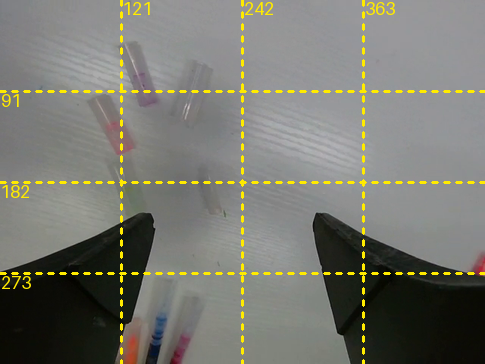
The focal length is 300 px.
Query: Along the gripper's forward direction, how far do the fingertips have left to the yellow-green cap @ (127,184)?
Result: 5.2 centimetres.
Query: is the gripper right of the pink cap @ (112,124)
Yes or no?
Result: Yes.
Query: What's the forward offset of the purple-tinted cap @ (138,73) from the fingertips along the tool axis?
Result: 9.7 centimetres.
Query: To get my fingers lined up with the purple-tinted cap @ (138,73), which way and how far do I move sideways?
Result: Left: 6.4 centimetres.
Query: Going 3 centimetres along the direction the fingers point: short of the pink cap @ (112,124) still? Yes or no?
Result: Yes.
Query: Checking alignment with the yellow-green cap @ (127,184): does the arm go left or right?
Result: Left.
